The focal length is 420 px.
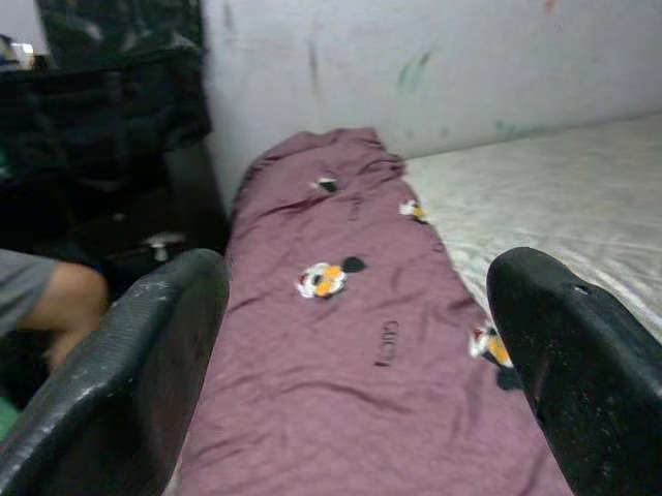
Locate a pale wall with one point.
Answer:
(413, 52)

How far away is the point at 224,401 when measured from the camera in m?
0.578

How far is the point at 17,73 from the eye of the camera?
88.9cm

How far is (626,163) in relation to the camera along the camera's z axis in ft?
3.470

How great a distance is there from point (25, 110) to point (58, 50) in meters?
0.348

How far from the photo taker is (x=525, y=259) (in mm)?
91

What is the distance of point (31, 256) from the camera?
2.619 feet

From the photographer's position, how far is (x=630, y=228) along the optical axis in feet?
2.614

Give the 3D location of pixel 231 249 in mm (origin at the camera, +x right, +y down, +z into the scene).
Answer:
(-245, 3, 993)

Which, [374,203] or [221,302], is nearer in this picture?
[221,302]

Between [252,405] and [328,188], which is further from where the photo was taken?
[328,188]

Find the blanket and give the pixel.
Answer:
(341, 340)

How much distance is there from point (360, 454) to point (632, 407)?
17.92 inches

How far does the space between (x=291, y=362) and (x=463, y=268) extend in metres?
0.372

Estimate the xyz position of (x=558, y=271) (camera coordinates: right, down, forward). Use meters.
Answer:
(0.044, 0.005, 0.082)

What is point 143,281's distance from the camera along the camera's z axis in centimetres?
7.5

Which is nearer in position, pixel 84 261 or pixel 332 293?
pixel 332 293

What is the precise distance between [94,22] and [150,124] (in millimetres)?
468

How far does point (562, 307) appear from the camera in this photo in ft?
0.234
